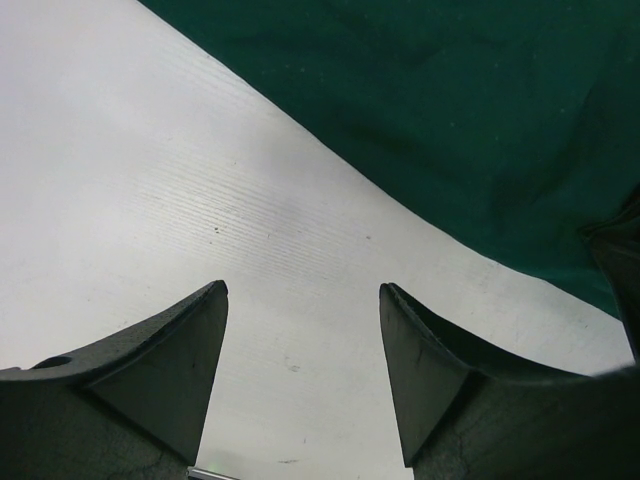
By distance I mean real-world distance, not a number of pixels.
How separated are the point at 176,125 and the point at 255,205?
7.6 cm

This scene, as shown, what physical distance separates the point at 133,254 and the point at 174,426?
0.745 ft

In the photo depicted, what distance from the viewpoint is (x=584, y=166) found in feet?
0.795

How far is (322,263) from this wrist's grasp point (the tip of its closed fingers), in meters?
0.154

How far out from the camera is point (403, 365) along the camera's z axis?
0.110 meters

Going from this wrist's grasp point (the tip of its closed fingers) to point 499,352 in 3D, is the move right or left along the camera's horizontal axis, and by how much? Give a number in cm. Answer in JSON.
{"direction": "right", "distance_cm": 4.4}

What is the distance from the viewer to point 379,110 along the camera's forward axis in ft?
0.845

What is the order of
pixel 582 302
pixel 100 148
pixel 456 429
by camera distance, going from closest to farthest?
pixel 456 429 → pixel 100 148 → pixel 582 302

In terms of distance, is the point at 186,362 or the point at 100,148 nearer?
the point at 186,362

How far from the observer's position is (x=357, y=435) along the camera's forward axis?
361mm

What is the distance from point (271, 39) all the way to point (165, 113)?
0.085 metres

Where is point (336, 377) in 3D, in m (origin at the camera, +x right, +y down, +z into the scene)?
(0.016, 0.115, 0.339)

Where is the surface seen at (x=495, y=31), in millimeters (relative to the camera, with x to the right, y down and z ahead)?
(109, -130, 238)

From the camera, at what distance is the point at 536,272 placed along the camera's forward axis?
0.886ft

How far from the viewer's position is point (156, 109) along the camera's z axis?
0.261m

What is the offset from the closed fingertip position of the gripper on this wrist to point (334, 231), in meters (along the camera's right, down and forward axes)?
(0.017, -0.027, 0.146)

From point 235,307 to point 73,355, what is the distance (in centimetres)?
23.5

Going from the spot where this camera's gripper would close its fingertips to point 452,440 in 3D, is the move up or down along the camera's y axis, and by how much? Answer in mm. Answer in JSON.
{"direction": "down", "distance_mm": 18}

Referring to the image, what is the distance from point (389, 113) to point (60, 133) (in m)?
0.221

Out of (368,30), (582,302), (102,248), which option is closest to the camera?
(368,30)

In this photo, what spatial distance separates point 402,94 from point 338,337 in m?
0.192

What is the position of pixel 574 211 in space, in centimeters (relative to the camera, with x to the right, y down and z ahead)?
(15.7, -2.0, 23.8)

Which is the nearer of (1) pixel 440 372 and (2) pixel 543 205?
(1) pixel 440 372

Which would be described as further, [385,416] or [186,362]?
[385,416]

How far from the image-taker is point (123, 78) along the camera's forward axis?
25.3 cm

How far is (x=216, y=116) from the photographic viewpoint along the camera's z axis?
26.4 cm

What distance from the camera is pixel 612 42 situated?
23.1cm
